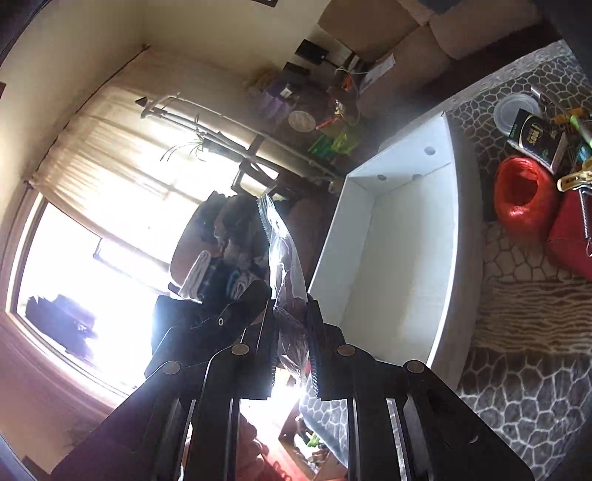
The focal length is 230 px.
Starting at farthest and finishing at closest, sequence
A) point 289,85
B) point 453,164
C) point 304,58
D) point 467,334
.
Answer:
1. point 289,85
2. point 304,58
3. point 453,164
4. point 467,334

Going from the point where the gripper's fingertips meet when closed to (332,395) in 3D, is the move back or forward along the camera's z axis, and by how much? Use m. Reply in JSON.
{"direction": "back", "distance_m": 0.068}

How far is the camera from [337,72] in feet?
3.497

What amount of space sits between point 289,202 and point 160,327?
102.2 centimetres

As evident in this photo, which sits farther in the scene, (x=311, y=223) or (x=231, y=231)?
(x=231, y=231)

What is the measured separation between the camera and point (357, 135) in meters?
1.280

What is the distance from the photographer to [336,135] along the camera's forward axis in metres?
1.410

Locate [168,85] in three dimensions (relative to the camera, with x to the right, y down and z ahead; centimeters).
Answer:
(-111.6, -146.8, 147.9)

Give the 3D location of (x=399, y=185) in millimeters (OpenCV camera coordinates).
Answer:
(251, -138, 470)

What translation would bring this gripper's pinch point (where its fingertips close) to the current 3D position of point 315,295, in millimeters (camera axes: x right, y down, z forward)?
(50, 66, 329)

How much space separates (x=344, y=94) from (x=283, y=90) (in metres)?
0.773

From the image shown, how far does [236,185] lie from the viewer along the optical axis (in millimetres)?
1543

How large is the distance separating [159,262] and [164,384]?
1.670 m

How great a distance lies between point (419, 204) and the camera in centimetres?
39.6

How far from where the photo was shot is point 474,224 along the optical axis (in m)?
0.219

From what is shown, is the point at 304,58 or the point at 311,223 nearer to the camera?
the point at 311,223

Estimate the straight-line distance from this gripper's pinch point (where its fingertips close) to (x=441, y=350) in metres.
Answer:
0.159

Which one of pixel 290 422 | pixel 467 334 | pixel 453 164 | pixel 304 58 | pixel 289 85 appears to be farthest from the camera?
pixel 289 85

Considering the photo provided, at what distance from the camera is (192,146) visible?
1428 mm

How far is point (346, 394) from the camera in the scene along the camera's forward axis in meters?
0.060

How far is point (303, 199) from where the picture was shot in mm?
1087

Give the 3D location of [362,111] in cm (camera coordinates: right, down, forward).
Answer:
(38.7, -71.8, 103.0)

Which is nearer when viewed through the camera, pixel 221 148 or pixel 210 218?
pixel 210 218

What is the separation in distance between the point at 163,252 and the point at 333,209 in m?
1.253

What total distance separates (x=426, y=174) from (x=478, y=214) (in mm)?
197

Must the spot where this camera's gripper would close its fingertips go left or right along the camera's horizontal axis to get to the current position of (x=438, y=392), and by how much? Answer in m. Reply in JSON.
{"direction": "right", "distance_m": 0.046}

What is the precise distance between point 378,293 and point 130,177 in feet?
6.079
